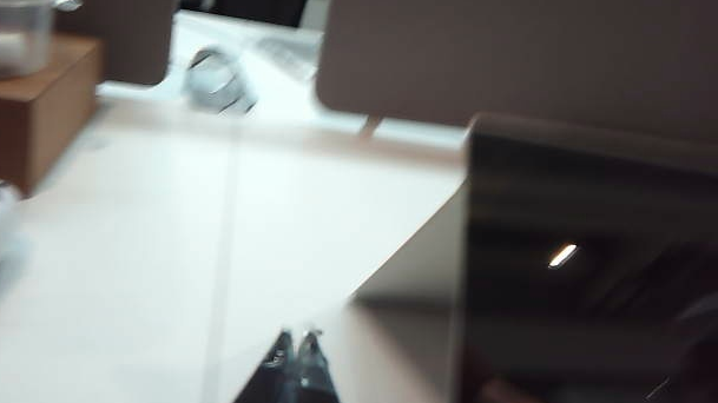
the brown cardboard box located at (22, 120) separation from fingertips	17.5 inches.
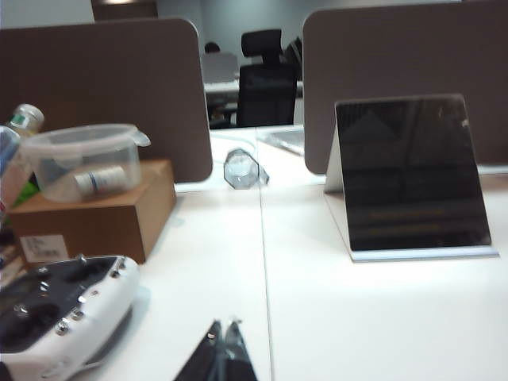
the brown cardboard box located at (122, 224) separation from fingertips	17.5 inches.
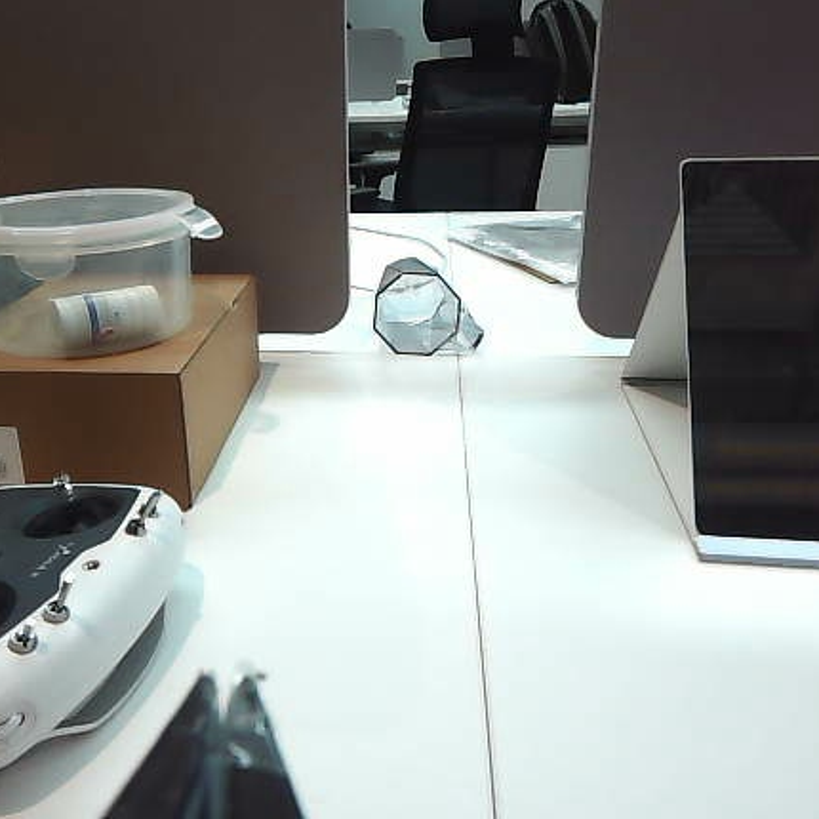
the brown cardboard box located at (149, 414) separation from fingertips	17.1 inches.
